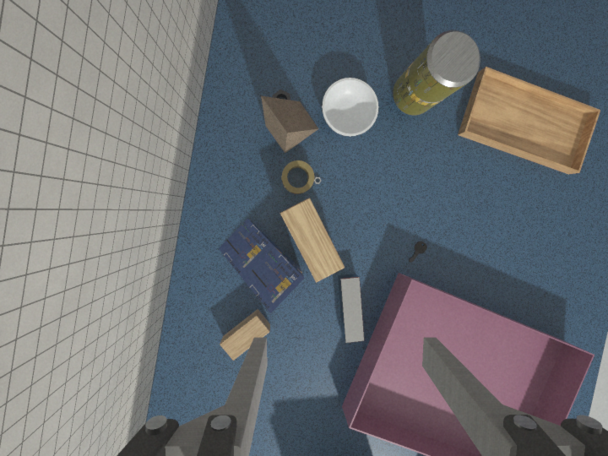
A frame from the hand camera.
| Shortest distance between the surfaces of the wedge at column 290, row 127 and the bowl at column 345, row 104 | 0.7 in |
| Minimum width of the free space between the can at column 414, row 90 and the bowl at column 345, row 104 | 1.3 in |
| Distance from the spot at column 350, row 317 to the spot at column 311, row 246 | 5.2 in |
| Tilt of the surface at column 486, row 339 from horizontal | 0 deg |
